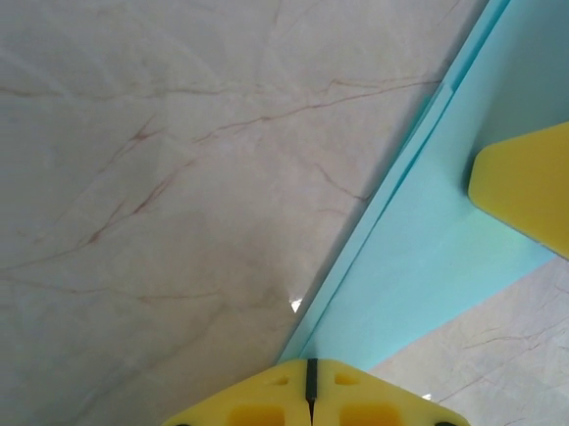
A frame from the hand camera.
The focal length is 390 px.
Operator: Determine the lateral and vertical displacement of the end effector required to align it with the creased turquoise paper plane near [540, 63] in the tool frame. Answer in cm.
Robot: 6.4 cm right and 6.9 cm up.
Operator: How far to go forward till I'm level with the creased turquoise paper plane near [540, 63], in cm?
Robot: 4.9 cm.
